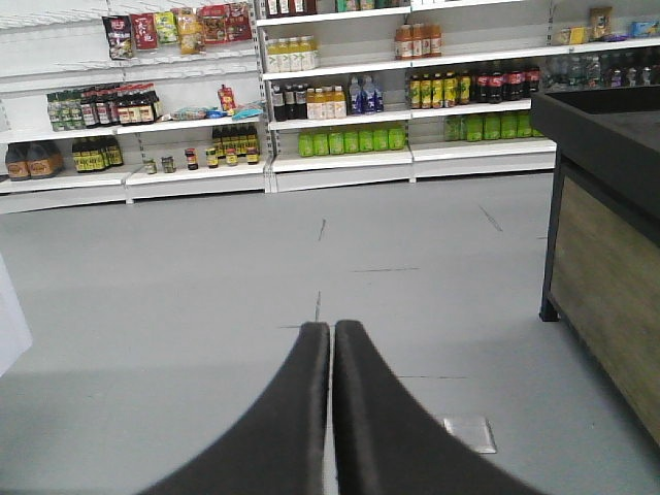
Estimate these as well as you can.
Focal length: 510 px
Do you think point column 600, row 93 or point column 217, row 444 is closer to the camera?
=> point column 217, row 444
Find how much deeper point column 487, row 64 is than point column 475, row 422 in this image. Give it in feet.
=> about 6.2 feet
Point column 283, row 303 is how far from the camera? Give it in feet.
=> about 6.5 feet
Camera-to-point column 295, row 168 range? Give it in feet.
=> about 10.6 feet
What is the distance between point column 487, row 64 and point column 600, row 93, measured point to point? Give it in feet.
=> about 6.2 feet
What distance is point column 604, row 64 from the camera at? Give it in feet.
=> about 10.1 feet
